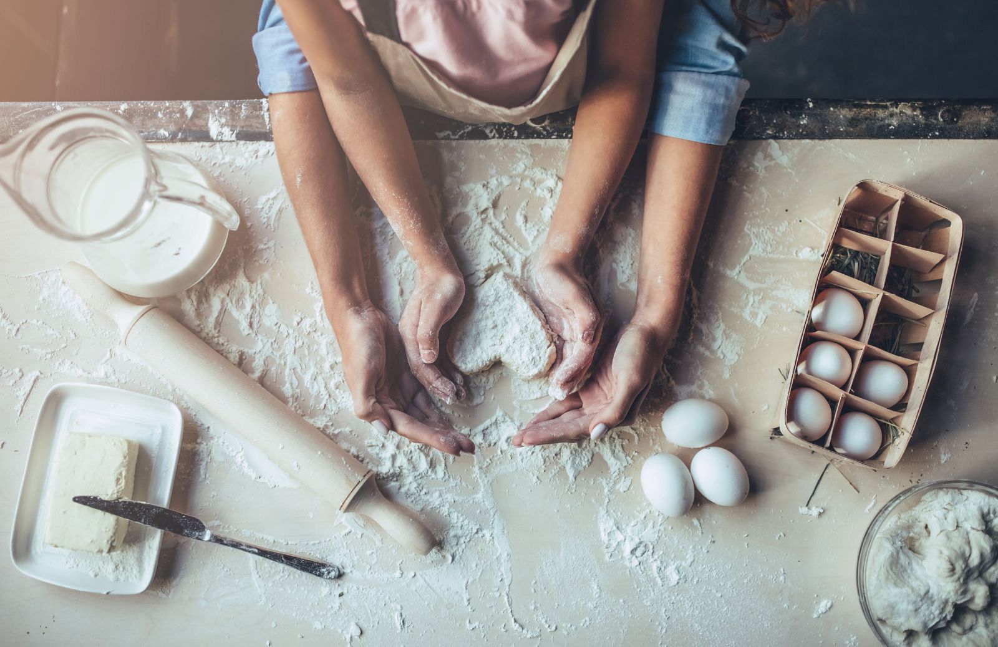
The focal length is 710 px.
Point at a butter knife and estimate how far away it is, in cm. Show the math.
Pixel: (201, 532)
Endpoints: (75, 497), (340, 575)
Span in the image = √((340 - 75)² + (575 - 497)²) = 276 px
Physical span ≈ 22.9 cm
Depth = focal length × physical span / span in the image = 710 × 22.9 / 276 = 58.9 cm
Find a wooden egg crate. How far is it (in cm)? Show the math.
Pixel: (893, 303)
Endpoints: (856, 462), (907, 191)
Span in the image = √((907 - 856)² + (462 - 191)²) = 276 px
Physical span ≈ 23.1 cm
Depth = focal length × physical span / span in the image = 710 × 23.1 / 276 = 59.4 cm
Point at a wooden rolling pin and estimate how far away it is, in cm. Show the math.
Pixel: (247, 410)
Endpoints: (65, 266), (430, 547)
Span in the image = √((430 - 65)² + (547 - 266)²) = 461 px
Physical span ≈ 38.6 cm
Depth = focal length × physical span / span in the image = 710 × 38.6 / 461 = 59.4 cm
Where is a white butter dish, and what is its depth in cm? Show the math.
Pixel: (148, 487)
Endpoints: (72, 586), (122, 389)
Span in the image = √((122 - 72)² + (586 - 389)²) = 203 px
Physical span ≈ 17.7 cm
Depth = focal length × physical span / span in the image = 710 × 17.7 / 203 = 61.9 cm
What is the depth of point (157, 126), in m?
0.66
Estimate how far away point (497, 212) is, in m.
0.64
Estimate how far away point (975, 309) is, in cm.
62.8
